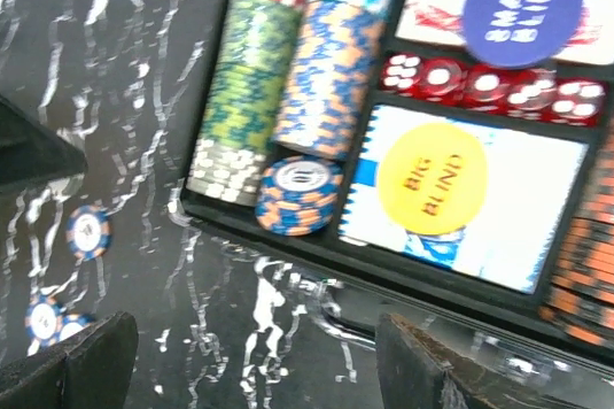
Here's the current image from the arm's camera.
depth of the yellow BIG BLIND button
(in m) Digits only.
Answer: 0.217
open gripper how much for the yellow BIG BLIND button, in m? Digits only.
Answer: 0.047
